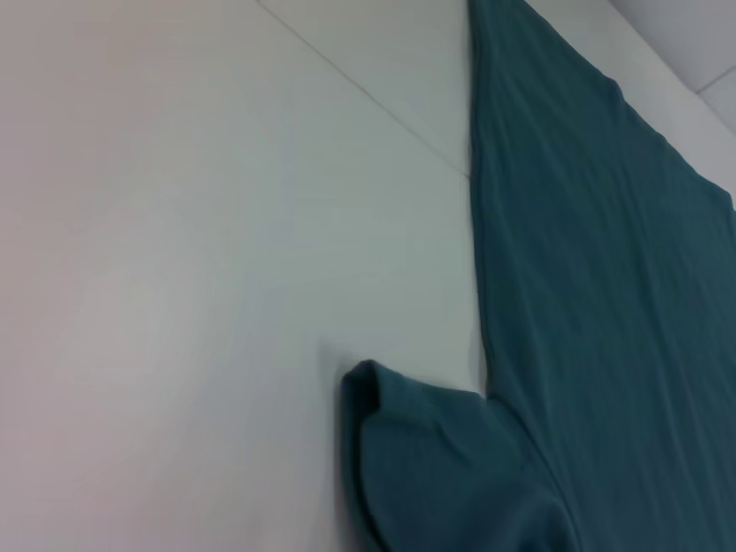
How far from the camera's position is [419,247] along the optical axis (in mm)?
298

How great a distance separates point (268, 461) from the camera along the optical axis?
0.192 m

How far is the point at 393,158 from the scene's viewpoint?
0.322 m

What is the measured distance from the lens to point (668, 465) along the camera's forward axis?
347 mm

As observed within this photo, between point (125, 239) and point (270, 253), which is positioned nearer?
point (125, 239)

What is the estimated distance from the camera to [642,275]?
459 millimetres

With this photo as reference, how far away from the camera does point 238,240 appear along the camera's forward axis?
226 mm

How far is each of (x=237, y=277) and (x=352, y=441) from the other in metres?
0.062

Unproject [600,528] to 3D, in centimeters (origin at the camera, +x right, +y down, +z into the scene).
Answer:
(9.3, 9.6, 27.3)

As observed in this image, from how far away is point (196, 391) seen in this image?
0.187m

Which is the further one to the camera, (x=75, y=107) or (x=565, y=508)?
(x=565, y=508)

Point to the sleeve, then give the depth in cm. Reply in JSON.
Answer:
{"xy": [436, 472], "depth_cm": 23.3}

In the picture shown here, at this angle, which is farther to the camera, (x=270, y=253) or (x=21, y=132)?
(x=270, y=253)

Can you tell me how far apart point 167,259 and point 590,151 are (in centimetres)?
39.7

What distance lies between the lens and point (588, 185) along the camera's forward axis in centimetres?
47.7

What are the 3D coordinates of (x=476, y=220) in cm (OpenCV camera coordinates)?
(5.7, -3.0, 34.7)

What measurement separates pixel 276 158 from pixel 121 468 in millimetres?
136

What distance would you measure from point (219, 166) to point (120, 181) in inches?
1.60
